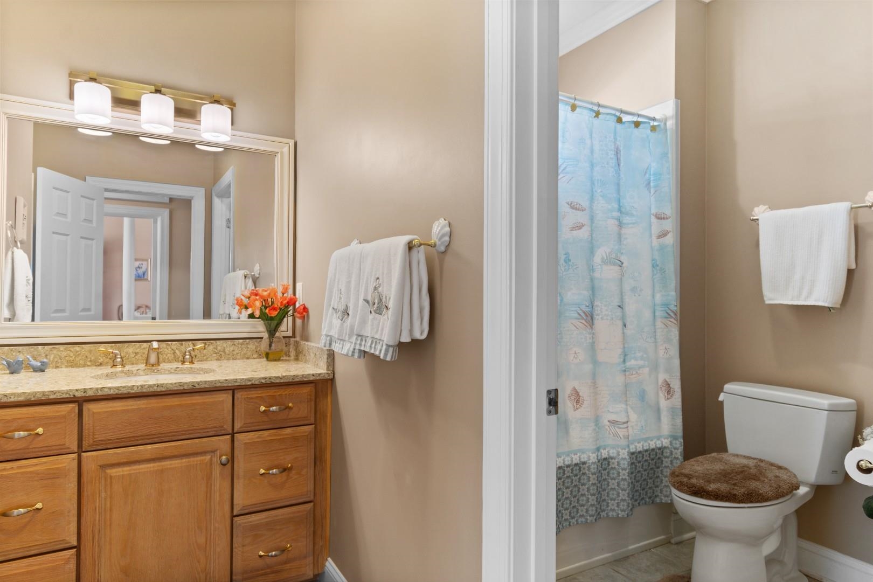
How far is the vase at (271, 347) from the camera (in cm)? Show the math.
Endpoints: (277, 331), (277, 360)
Real span ≈ 13.7 cm
Span in the image = 360 − 331 = 29 px
Focal length ≈ 510 px
Distance from the camera = focal length × real span ÷ span in the image = 510 × 13.7 ÷ 29 = 240.9 cm
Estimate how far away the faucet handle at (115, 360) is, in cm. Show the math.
Endpoints: (98, 350), (124, 367)
Real span ≈ 12.7 cm
Span in the image = √((124 − 98)² + (367 − 350)²) = 31 px
Distance from the camera = focal length × real span ÷ span in the image = 510 × 12.7 ÷ 31 = 208.9 cm
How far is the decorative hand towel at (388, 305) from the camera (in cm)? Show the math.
Endpoints: (393, 237), (392, 360)
Real span ≈ 32.9 cm
Span in the image = √((393 − 392)² + (360 − 237)²) = 123 px
Distance from the camera = focal length × real span ÷ span in the image = 510 × 32.9 ÷ 123 = 136.4 cm
